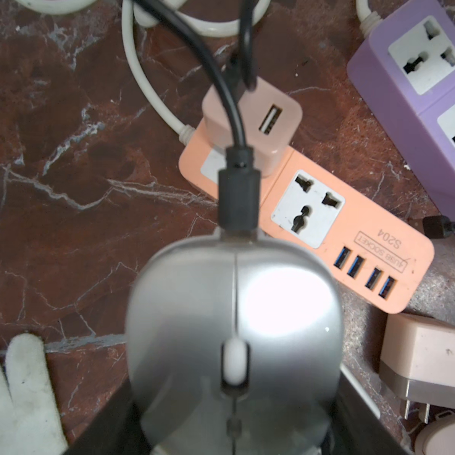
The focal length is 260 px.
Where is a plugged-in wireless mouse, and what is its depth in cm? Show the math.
Pixel: (234, 317)
Edges: (127, 341), (341, 342)
Apparent span = sqrt((341 - 127)^2 + (342 - 341)^2) = 214 px
Physical span ≈ 5.2 cm
Depth = focal length * physical span / apparent span = 260 * 5.2 / 214 = 6.3 cm
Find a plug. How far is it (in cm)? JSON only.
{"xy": [425, 346], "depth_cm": 15.7}
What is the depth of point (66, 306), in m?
0.184
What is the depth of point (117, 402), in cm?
7.3
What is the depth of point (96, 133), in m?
0.185
